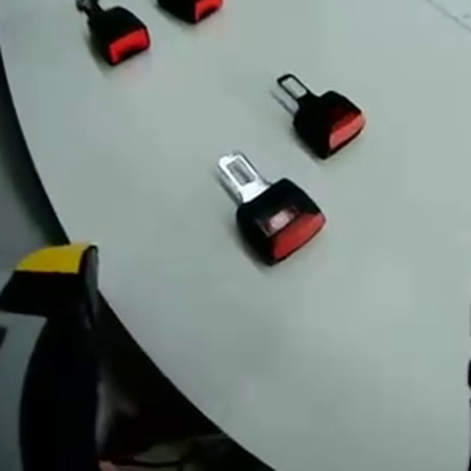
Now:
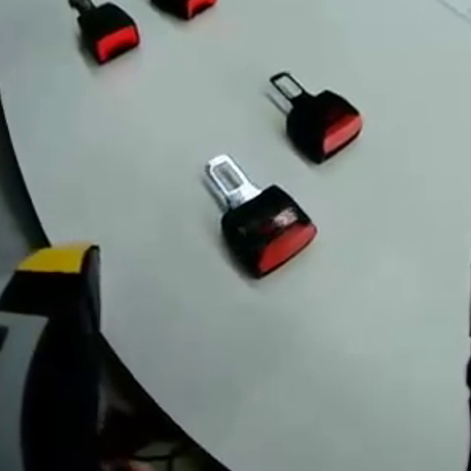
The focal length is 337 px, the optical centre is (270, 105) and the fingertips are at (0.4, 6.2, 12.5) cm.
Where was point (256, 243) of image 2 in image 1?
[269, 232]
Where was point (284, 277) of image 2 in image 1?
[295, 266]
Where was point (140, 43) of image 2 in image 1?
[150, 46]
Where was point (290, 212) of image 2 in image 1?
[301, 203]
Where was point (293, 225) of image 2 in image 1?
[304, 215]
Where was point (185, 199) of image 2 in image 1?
[199, 194]
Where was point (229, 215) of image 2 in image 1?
[243, 207]
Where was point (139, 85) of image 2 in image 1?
[150, 86]
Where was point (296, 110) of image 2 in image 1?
[302, 109]
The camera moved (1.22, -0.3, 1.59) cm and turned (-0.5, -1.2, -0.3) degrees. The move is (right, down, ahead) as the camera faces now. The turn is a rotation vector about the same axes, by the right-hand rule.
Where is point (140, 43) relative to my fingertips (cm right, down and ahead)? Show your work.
In image 1: (150, 46)
Lens distortion: large, but it has little effect on this depth
With the camera's turn undone = (150, 46) rotated by (0.5, 1.2, 0.3) degrees = (158, 43)
Shift in x = 158 − 140 = 18 px
Pixels from centre = 158 − 270 = -112 px
Depth = (focal length × move right − pixels from centre × move ahead) ÷ shift = (337 × 1.22 − (-112) × 1.59) ÷ 18 = (411.14 − (-178.08)) ÷ 18 = 589.22 ÷ 18 = 32.7 cm
Right of the camera ≈ -13.5 cm
Down from the camera ≈ -6.4 cm
From the fingertips = (right, down, depth) − fingertips = (-13.5, -6.4, 32.7) − (0.4, 6.2, 12.5) = (-13.9, -12.6, 20.2) cm
Between the fingers? no
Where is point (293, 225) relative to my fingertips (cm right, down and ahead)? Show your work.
In image 1: (304, 215)
Lens distortion: small
With the camera's turn undone = (304, 215) rotated by (0.5, 1.2, 0.3) degrees = (310, 212)
Shift in x = 310 − 293 = 17 px
Pixels from centre = 310 − 270 = 40 px
Depth = (focal length × move right − pixels from centre × move ahead) ÷ shift = (337 × 1.22 − 40 × 1.59) ÷ 17 = (411.14 − 63.6) ÷ 17 = 347.54 ÷ 17 = 20.4 cm
Right of the camera ≈ 1.4 cm
Down from the camera ≈ 7.6 cm
From the fingertips = (right, down, depth) − fingertips = (1.4, 7.6, 20.4) − (0.4, 6.2, 12.5) = (1.0, 1.4, 7.9) cm
Between the fingers? no
